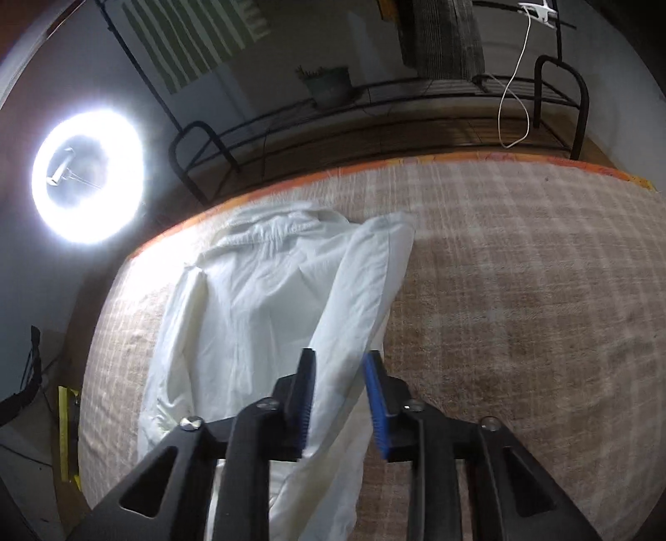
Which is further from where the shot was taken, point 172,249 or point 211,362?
point 172,249

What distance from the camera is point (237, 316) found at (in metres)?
0.230

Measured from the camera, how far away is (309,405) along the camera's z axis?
0.288 ft

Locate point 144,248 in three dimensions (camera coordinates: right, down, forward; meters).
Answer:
(-0.424, -0.092, 0.457)

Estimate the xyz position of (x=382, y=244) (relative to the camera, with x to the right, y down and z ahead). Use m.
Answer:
(0.030, -0.027, 0.153)

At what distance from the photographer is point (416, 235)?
8.43 inches

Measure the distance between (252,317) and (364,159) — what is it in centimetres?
81.2

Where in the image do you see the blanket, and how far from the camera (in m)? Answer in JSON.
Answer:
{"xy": [520, 291], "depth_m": 0.159}

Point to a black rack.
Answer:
(581, 110)

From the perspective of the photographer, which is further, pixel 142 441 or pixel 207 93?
pixel 207 93

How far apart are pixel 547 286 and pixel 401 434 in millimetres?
181

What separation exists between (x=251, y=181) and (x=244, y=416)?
43.82 inches

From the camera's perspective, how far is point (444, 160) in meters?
0.255

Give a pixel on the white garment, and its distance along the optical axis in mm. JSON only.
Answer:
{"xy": [267, 300], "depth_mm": 220}

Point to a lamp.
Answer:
[88, 175]

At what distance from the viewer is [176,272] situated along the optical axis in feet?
1.076

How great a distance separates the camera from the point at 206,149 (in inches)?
36.63

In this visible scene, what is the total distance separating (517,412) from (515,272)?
10.8cm

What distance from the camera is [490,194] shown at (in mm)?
213

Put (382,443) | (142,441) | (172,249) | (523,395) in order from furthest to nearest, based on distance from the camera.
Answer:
(172,249) > (142,441) > (523,395) > (382,443)

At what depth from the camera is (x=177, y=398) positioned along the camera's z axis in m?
0.206
